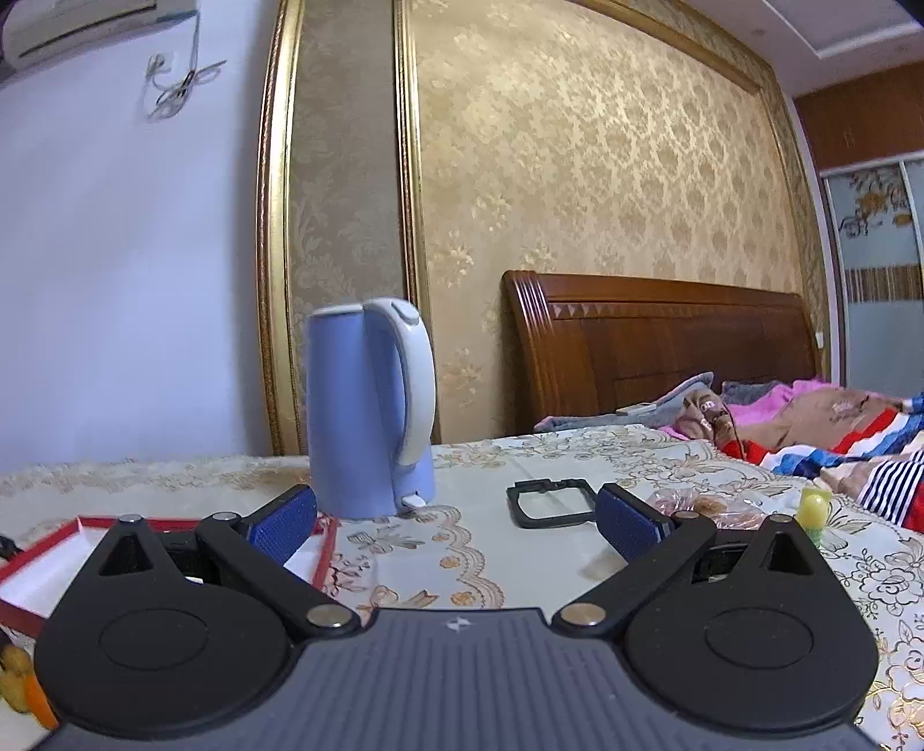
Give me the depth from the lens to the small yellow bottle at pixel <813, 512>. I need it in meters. From the viewpoint of this photo, the small yellow bottle at pixel <813, 512> is 0.255 m away.
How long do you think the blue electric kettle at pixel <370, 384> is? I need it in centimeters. In real life, the blue electric kettle at pixel <370, 384> is about 23.1 cm long.
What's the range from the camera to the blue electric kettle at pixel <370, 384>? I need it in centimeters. In this image, the depth of the blue electric kettle at pixel <370, 384> is roughly 44.4 cm.
